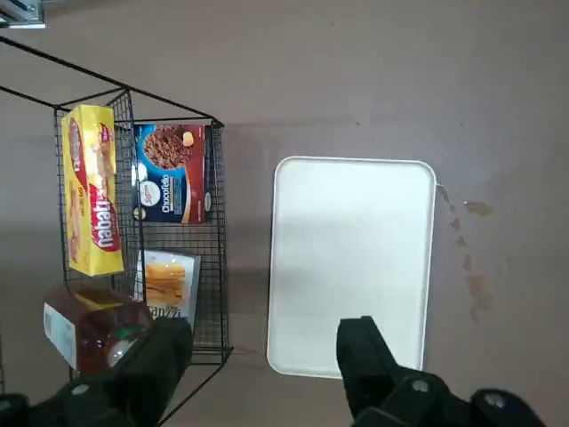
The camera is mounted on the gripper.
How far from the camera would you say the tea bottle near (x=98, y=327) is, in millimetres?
328 mm
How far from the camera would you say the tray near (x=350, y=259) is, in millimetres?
595 mm
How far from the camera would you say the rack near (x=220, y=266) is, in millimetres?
613 mm
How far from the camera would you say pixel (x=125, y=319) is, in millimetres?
345 mm
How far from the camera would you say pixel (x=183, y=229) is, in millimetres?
614 mm
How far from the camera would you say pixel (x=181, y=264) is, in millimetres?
568 mm
